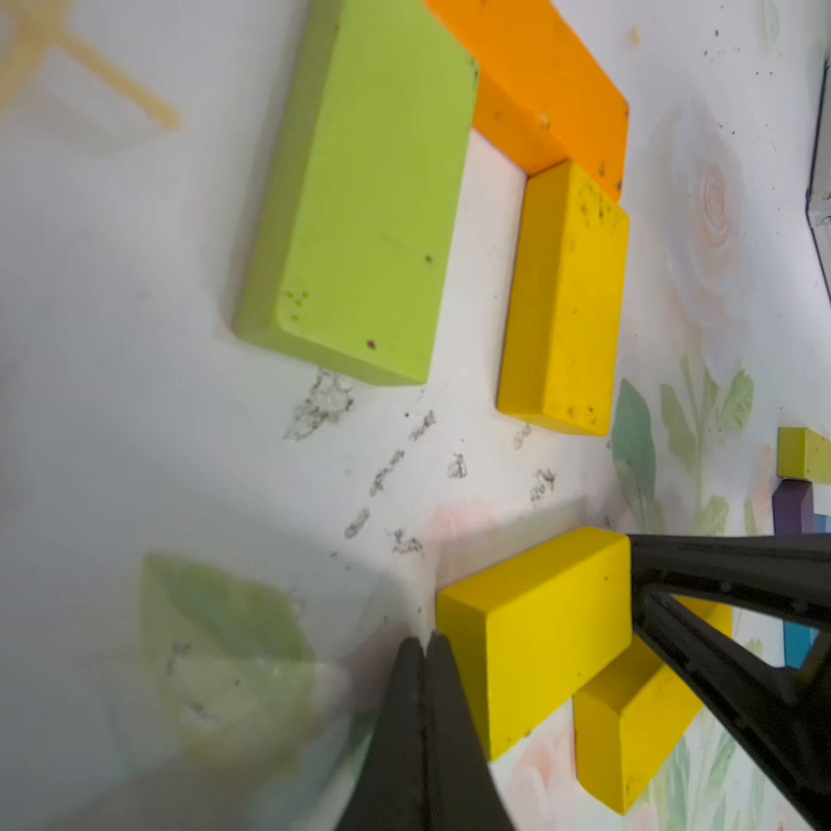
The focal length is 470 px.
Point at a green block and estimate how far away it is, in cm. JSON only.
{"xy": [344, 287], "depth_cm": 7.2}
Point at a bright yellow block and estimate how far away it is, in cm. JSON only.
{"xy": [806, 454], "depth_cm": 27.9}
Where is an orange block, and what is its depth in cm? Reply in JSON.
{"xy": [552, 111], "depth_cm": 10.6}
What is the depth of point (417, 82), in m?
0.081
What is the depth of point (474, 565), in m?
0.110
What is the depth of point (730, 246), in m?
0.227
